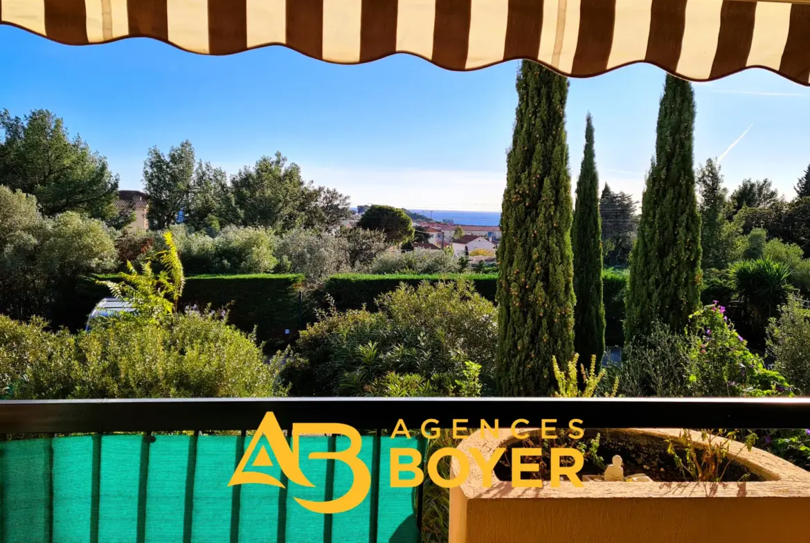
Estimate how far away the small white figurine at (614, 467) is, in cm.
185.3
